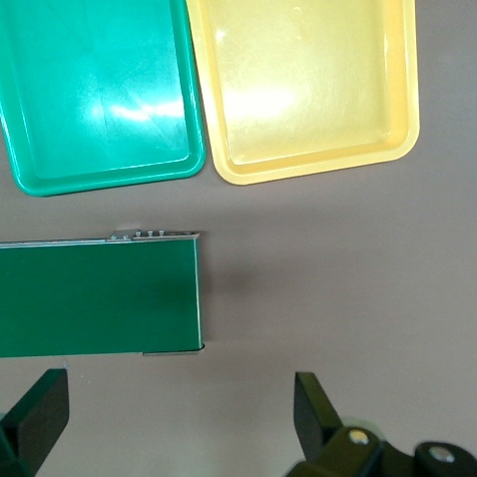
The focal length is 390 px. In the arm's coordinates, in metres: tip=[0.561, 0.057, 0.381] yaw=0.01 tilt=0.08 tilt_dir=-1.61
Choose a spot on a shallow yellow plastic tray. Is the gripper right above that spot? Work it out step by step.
Shallow yellow plastic tray: at (308, 80)
Where the gripper would land: (200, 231)
Error right in the image ≈ 0.142 m
Error up in the image ≈ 0.197 m
Image right, in the arm's axes = (cos(yaw), sin(yaw)) = (cos(0.01), sin(0.01)) = (1.000, 0.010)
Image up, in the arm's axes = (-sin(yaw), cos(yaw)) = (-0.010, 1.000)
Move = error right * image right + error up * image up = 0.142 * (1.000, 0.010) + 0.197 * (-0.010, 1.000) = (0.140, 0.198) m
Goal = tip + move = (0.561, 0.057) + (0.140, 0.198) = (0.701, 0.255) m
Length of the move = sqrt(0.140^2 + 0.198^2) = 0.242 m
Lined up (within 0.02 m)? 0.242 >= 0.02, so no
